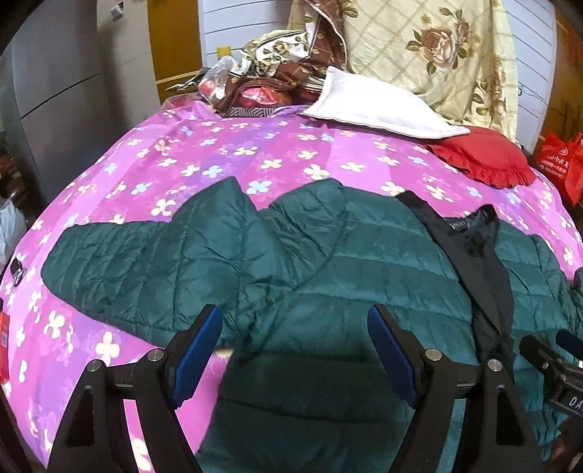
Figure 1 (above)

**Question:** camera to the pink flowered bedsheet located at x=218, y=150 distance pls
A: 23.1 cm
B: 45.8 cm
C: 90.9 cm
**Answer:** B

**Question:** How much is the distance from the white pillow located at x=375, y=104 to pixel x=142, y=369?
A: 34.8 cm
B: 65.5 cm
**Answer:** B

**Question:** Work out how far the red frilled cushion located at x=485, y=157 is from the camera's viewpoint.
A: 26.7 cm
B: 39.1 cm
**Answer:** B

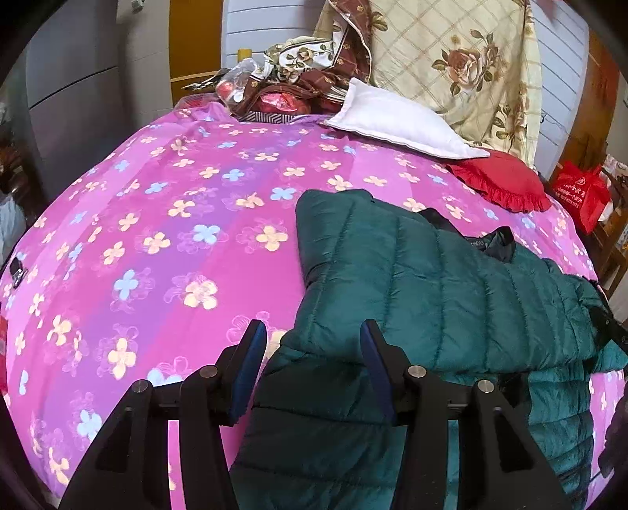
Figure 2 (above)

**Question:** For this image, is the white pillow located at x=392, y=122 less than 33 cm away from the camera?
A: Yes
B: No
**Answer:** B

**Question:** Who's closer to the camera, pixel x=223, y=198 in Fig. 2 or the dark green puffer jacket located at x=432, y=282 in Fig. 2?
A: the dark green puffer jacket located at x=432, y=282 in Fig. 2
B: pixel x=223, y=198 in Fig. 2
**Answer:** A

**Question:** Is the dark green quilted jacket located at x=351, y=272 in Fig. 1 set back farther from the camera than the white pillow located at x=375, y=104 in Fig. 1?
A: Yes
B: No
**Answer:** B

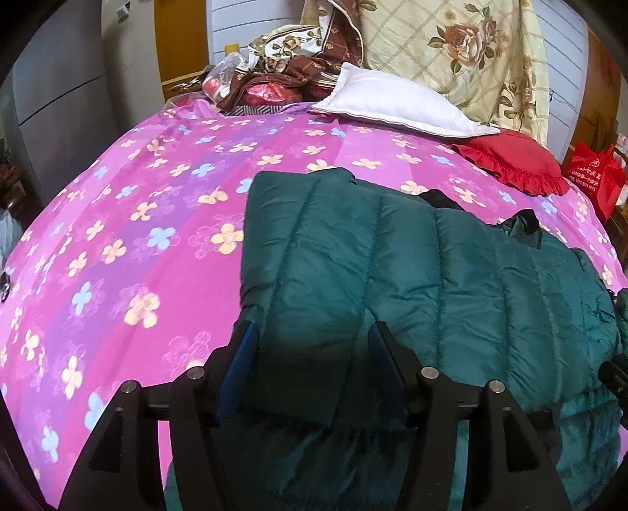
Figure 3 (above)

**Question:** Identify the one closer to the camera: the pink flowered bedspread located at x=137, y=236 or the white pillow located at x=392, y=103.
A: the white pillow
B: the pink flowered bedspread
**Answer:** B

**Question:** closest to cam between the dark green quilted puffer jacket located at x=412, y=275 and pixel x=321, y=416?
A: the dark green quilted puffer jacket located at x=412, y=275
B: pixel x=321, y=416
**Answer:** B

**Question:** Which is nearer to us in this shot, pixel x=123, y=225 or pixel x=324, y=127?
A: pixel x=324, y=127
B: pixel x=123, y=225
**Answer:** B

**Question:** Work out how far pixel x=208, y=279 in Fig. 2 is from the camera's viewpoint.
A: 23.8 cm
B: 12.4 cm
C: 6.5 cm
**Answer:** A

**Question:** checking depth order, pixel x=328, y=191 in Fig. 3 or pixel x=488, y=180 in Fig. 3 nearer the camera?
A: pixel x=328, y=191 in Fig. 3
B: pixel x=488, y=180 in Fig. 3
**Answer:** A

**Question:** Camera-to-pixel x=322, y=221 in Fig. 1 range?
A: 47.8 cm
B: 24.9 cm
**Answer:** B

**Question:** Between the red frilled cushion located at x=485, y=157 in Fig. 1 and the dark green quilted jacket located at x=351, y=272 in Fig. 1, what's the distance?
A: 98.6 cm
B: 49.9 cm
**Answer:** B

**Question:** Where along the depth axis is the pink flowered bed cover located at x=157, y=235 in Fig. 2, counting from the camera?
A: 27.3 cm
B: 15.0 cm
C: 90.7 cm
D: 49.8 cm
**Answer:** A

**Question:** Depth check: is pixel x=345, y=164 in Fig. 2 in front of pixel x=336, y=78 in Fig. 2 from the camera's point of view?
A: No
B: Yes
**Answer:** B

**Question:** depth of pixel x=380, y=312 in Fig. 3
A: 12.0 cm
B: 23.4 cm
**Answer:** A

